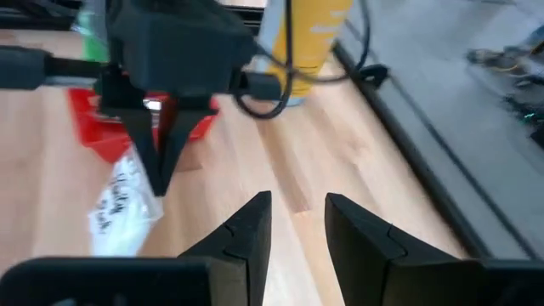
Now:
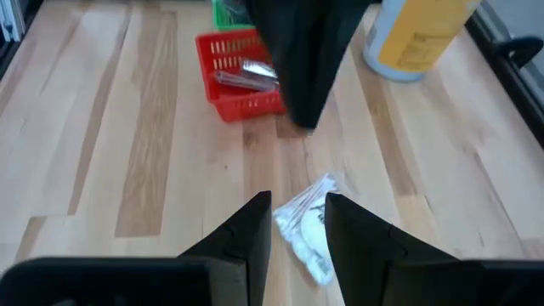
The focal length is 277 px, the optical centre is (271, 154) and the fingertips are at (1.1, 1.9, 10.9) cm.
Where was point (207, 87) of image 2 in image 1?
[80, 129]
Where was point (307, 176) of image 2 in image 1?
[204, 206]
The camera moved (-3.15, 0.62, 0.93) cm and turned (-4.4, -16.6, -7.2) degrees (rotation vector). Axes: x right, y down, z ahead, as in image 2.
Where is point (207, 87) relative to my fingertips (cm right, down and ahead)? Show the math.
In image 1: (80, 129)
Lens distortion: small, but there's too little parallax to triangulate reliably
Estimated depth ≈ 31.2 cm
Right of the camera = (x − centre x) × depth / focal length = (207 − 271) × 31.2 / 277 = -7.2 cm
Down from the camera = (y − centre y) × depth / focal length = (87 − 154) × 31.2 / 277 = -7.5 cm
Offset = (right, down, depth) − fingertips = (-7.2, -7.5, 31.2) − (1.1, 1.9, 10.9) = (-8.3, -9.4, 20.3) cm
Between the fingers? no
